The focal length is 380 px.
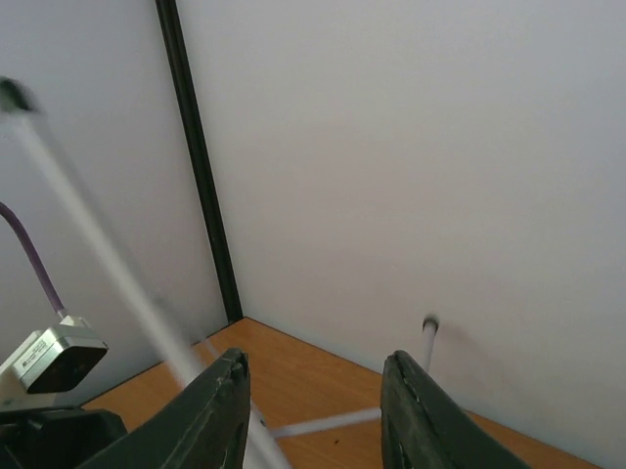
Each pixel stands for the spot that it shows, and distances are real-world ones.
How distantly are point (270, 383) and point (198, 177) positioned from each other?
458mm

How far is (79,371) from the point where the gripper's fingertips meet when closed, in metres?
0.258

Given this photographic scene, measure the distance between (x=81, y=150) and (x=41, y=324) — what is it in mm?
316

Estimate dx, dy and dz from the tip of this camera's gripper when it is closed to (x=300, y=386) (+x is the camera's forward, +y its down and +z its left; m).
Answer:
(0.525, 0.217, 0.021)

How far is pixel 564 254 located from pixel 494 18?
246mm

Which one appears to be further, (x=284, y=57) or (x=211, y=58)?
(x=211, y=58)

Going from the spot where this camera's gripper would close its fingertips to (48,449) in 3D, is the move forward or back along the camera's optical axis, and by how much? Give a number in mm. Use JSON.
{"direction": "forward", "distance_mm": 171}

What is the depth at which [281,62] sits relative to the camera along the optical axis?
0.589 meters

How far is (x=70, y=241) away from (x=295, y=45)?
521mm

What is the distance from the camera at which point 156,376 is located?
699 mm

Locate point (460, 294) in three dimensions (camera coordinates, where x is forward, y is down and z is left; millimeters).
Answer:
(486, 79, -188)

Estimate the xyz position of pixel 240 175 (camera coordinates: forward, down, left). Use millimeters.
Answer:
(759, -114, 144)

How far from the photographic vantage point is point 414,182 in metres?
0.487

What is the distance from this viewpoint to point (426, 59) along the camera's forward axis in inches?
16.89

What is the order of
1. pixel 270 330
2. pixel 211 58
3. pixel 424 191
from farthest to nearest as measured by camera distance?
pixel 270 330, pixel 211 58, pixel 424 191

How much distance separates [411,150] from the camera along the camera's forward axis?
0.477 meters

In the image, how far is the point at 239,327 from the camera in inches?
32.85

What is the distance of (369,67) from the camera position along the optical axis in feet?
1.586

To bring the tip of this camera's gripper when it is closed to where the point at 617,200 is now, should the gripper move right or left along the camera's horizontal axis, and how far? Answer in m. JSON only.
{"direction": "right", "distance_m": 0.276}

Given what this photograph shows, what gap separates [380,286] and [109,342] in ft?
1.800

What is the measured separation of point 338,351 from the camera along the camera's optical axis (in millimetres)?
693

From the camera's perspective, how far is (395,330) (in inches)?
22.91

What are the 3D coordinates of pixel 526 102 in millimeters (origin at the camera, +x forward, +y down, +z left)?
(372, -128, -210)

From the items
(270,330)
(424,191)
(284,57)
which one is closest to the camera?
(424,191)

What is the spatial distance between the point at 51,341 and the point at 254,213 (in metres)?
0.519

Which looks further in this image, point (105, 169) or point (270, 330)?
point (270, 330)

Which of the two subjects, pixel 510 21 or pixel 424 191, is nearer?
pixel 510 21
